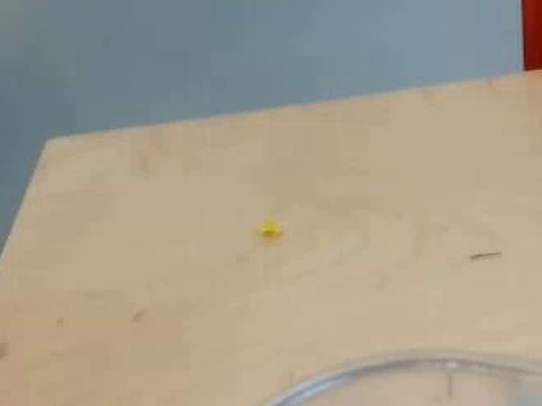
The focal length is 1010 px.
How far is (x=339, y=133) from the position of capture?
0.485 metres

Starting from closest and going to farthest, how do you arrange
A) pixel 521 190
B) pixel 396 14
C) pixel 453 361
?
1. pixel 453 361
2. pixel 521 190
3. pixel 396 14

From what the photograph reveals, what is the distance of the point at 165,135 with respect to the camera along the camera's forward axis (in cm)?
51.6

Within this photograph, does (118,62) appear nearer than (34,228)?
No

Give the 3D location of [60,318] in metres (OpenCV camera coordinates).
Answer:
(-0.082, 0.046, 0.407)

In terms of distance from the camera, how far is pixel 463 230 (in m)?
0.404

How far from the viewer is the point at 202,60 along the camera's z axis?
100.0 centimetres

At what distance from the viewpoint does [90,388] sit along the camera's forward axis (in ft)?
1.213

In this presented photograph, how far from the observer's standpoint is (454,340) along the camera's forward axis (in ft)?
1.155

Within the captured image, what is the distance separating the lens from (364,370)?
0.349 metres

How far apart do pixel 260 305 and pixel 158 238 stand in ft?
0.231

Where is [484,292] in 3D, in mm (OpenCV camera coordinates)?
(80, 33, 370)

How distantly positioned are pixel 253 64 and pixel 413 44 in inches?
6.10

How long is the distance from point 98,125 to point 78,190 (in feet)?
1.854

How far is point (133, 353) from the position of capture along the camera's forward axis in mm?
381

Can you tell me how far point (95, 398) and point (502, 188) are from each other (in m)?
0.186

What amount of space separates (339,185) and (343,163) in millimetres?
17

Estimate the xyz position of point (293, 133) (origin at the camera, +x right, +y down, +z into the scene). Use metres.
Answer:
(0.011, -0.033, 0.493)

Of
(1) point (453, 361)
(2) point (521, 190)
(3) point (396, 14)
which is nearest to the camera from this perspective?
(1) point (453, 361)

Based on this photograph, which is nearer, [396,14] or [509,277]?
[509,277]

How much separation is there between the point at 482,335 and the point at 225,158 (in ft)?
0.587

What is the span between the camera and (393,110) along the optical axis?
494 mm
